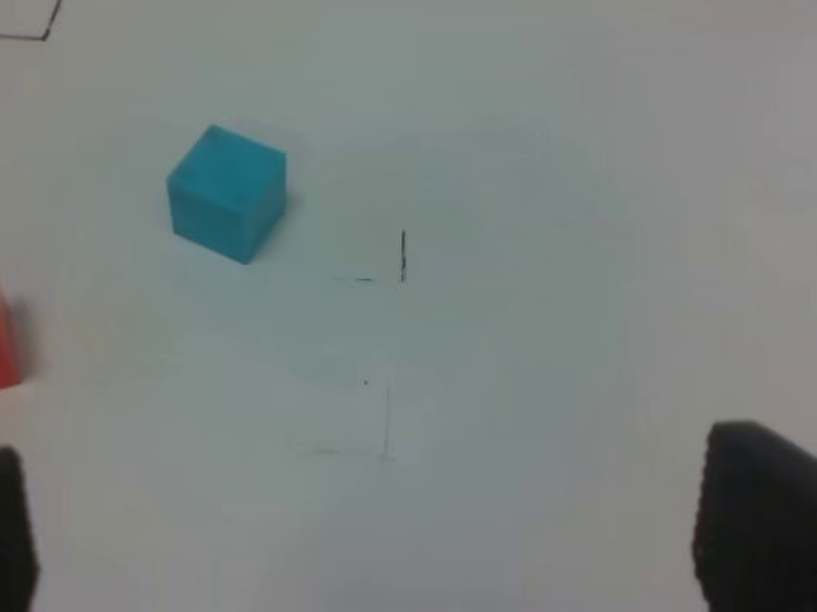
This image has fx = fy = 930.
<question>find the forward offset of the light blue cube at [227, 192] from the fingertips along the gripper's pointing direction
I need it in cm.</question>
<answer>29.5</answer>
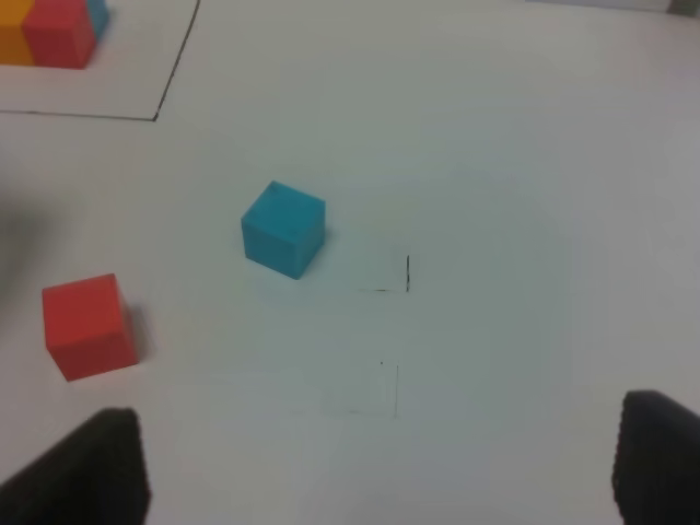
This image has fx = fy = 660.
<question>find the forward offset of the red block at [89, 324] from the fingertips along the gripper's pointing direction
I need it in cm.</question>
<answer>22.8</answer>
